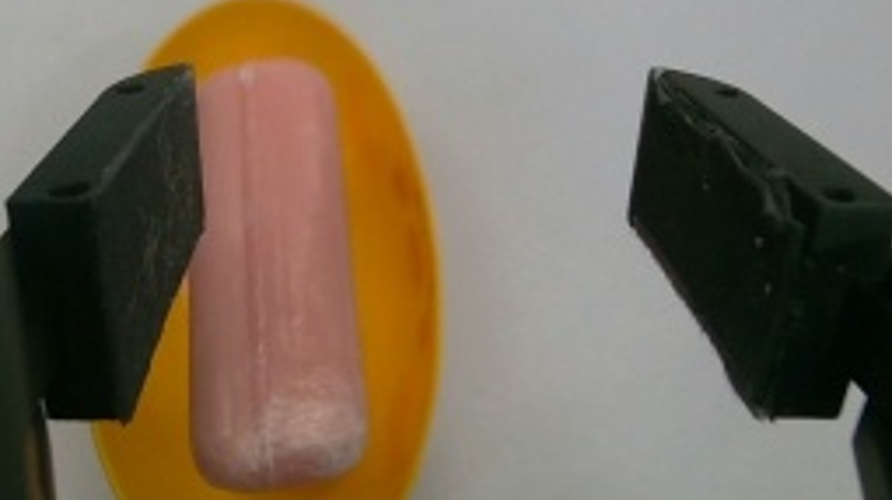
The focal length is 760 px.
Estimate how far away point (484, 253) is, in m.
0.22
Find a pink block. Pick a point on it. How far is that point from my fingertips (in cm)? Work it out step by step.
Where the fingertips would meet: pixel (404, 107), depth ≈ 10.8 cm
Pink block: pixel (274, 333), depth ≈ 12.3 cm
Forward = object depth - fingertip depth = 12.3 - 10.8 = 1.5 cm
Right of the fingertips ≈ -2.0 cm
Down from the fingertips ≈ 3.6 cm
Straight-line distance = √(forward² + right² + down²) = √(1.5² + (-2.0)² + 3.6²) = 4.4 cm
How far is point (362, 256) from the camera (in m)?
0.19
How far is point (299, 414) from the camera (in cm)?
11.8
